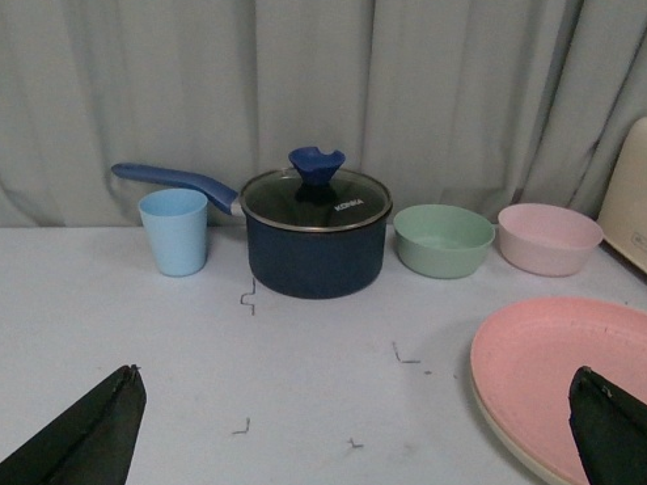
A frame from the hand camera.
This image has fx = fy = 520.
is the gripper right of the pink plate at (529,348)
Answer in JSON. Answer: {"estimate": false}
How far past the fingertips, in the pointing direction, is the pink plate? Answer in inches. Answer in JSON. Answer: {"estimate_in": 11.9}
